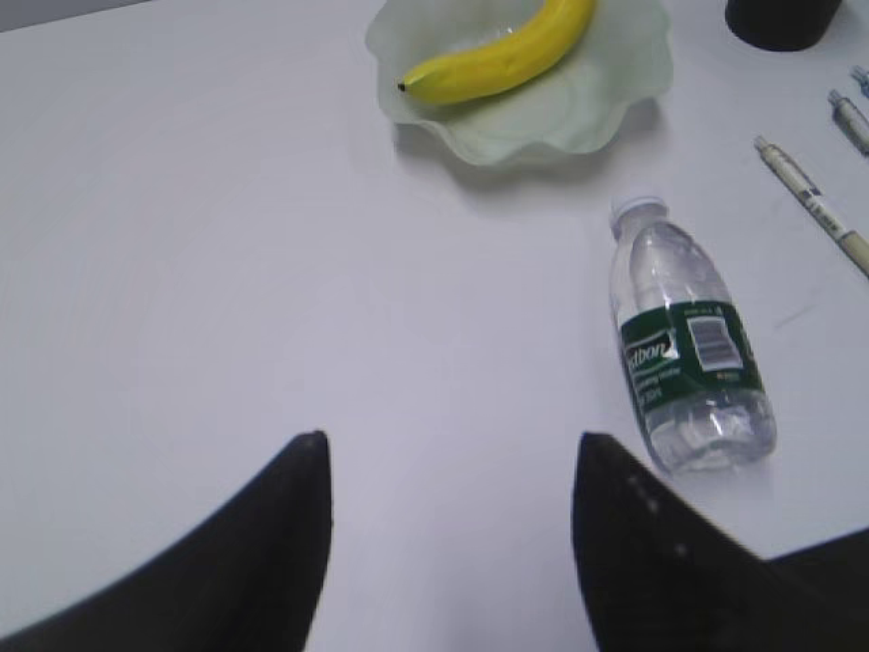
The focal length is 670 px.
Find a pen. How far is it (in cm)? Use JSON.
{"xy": [785, 169], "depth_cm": 45.4}
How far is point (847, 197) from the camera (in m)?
0.45
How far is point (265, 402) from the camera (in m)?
0.39
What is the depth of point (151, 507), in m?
0.36
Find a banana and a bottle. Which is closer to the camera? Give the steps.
Banana: at (490, 68), depth ≈ 48.0 cm
Bottle: at (701, 404), depth ≈ 32.4 cm
Compare the depths: 32.4 < 48.0
Closer to the camera: bottle
